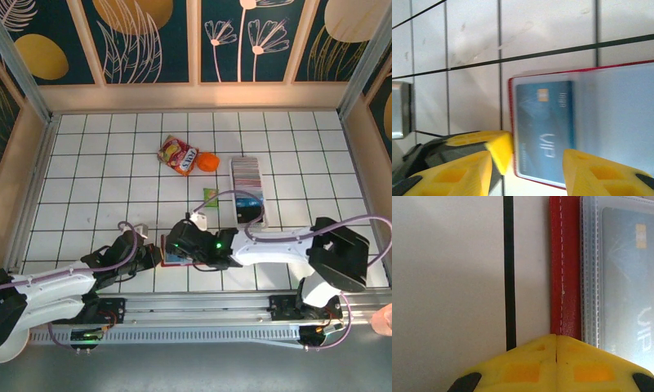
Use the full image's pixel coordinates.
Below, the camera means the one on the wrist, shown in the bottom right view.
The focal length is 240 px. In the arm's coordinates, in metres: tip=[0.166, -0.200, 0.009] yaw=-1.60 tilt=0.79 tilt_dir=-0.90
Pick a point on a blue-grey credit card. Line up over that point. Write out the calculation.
Blue-grey credit card: at (634, 295)
Spot straight below the gripper: (548, 345)
Offset right in the picture: about 0.036 m
Offset up in the picture: about 0.019 m
Picture right, in the arm's axes = (cos(yaw), sin(yaw)) = (cos(-1.60), sin(-1.60)) = (-0.029, -1.000)
Picture up, in the arm's axes = (-sin(yaw), cos(yaw)) = (1.000, -0.029)
Move = offset right * picture right + offset up * picture up = 0.036 * (-0.029, -1.000) + 0.019 * (1.000, -0.029) = (0.018, -0.037) m
Goal = tip + move = (0.166, -0.200) + (0.018, -0.037) = (0.184, -0.237) m
Length of the move = sqrt(0.018^2 + (-0.037)^2) = 0.041 m
Lined up to begin with (within 0.02 m)? 0.041 >= 0.02, so no
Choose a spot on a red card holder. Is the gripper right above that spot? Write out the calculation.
Red card holder: at (565, 265)
Spot straight below the gripper: (548, 345)
Offset right in the picture: about 0.003 m
Offset up in the picture: about 0.032 m
Picture right, in the arm's axes = (cos(yaw), sin(yaw)) = (cos(-1.60), sin(-1.60)) = (-0.029, -1.000)
Picture up, in the arm's axes = (-sin(yaw), cos(yaw)) = (1.000, -0.029)
Move = offset right * picture right + offset up * picture up = 0.003 * (-0.029, -1.000) + 0.032 * (1.000, -0.029) = (0.032, -0.004) m
Goal = tip + move = (0.166, -0.200) + (0.032, -0.004) = (0.198, -0.204) m
Length of the move = sqrt(0.032^2 + (-0.004)^2) = 0.032 m
Lined up (within 0.02 m)? 0.032 >= 0.02, so no
